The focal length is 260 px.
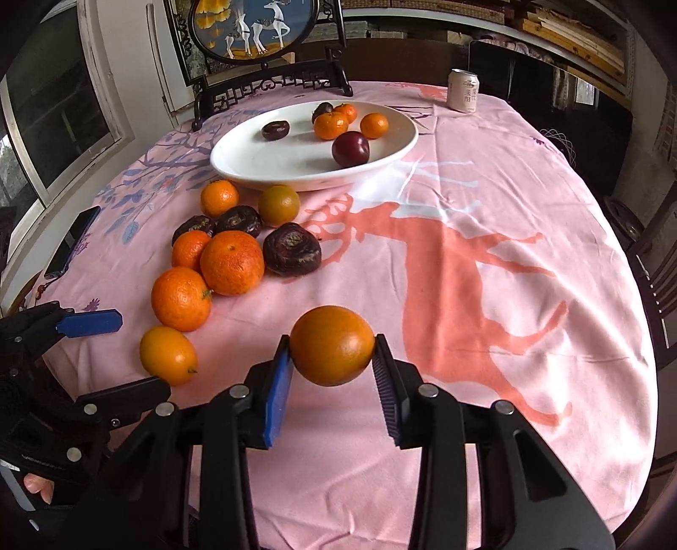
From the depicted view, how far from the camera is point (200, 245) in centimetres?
17.3

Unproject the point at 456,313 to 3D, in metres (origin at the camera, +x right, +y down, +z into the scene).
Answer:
(0.078, 0.024, 0.154)

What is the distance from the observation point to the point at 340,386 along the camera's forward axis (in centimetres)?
13.4

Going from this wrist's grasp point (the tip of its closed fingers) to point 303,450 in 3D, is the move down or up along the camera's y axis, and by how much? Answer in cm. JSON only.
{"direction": "down", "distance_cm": 5.0}

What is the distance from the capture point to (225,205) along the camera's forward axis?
22.4 centimetres

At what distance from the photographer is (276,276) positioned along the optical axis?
0.189 meters

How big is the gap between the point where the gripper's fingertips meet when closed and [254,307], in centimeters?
7.3

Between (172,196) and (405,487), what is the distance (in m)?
0.380

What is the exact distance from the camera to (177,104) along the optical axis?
3.600 ft

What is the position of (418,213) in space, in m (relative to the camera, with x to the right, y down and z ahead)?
(0.073, -0.055, 0.216)

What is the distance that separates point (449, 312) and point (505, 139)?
0.349 m

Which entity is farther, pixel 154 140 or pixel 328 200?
pixel 154 140

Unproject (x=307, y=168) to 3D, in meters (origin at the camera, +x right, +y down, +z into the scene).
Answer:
(-0.031, -0.119, 0.271)

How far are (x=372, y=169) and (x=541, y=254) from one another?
0.551 feet

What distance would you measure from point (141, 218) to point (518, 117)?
0.733 metres

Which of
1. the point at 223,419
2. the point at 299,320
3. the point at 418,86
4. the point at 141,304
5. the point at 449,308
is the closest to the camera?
the point at 223,419

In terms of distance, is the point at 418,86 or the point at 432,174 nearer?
the point at 432,174

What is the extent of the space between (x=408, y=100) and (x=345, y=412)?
0.568m

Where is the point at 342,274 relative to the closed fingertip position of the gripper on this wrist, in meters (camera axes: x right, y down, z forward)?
(0.004, -0.037, 0.055)

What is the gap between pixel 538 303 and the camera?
14.5cm

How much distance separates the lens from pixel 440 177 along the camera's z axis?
248mm

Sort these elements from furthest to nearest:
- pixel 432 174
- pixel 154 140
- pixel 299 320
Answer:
pixel 154 140 > pixel 432 174 > pixel 299 320

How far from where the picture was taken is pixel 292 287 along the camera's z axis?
182 millimetres

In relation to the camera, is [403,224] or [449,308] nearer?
[449,308]

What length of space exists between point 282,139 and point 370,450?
37.2cm

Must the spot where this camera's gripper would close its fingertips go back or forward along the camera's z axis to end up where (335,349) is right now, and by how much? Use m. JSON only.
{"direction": "back", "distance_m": 0.028}

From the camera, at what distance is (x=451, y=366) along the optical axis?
5.24 inches
